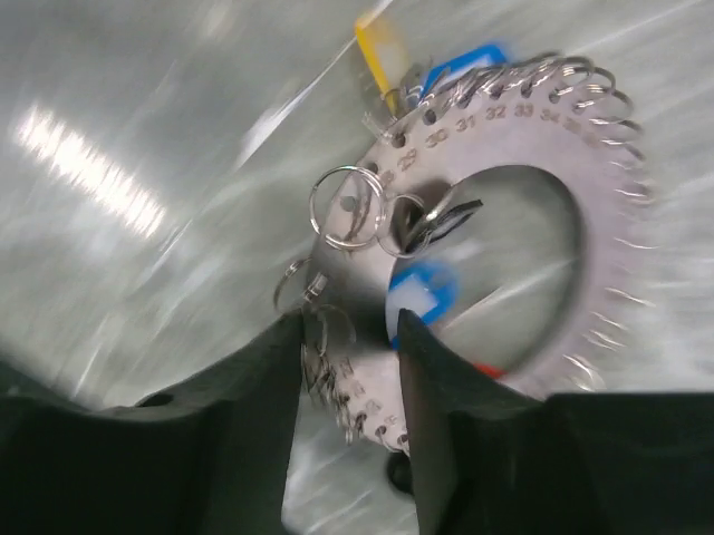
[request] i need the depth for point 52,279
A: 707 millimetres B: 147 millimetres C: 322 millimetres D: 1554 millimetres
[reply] B: 147 millimetres
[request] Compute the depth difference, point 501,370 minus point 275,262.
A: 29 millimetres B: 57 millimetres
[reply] A: 29 millimetres
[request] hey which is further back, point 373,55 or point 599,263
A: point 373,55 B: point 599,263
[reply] B: point 599,263
